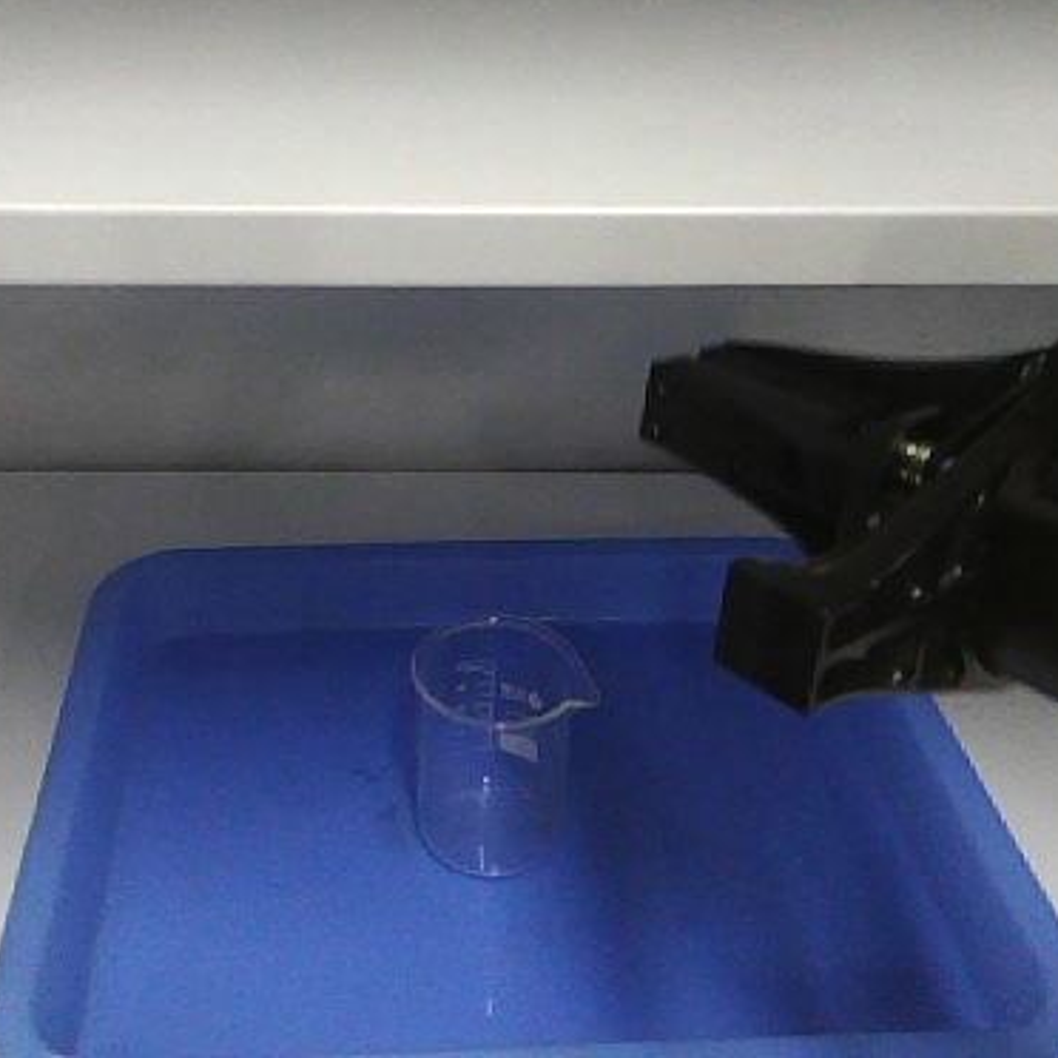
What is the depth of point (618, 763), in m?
0.545
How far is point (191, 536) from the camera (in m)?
0.691
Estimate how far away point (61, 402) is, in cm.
73.6
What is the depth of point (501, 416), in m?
0.745
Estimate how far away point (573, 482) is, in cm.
73.6
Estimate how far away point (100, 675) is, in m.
0.550
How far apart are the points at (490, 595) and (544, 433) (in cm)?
15.3
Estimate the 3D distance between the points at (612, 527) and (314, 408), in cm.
16.9
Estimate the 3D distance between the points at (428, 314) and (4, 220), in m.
0.426
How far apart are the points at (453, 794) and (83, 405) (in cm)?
31.9
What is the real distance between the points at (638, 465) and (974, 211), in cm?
45.2
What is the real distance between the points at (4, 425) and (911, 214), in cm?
54.6
